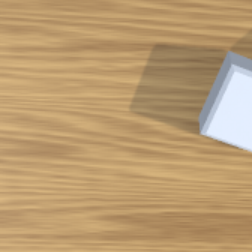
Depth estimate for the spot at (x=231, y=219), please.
It's about 23.5 centimetres away.

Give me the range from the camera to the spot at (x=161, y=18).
Around 20.2 centimetres.

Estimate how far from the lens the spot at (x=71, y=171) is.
Its depth is about 23.1 centimetres.

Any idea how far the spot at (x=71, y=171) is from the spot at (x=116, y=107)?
Around 3.3 centimetres.

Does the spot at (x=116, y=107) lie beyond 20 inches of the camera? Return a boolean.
False

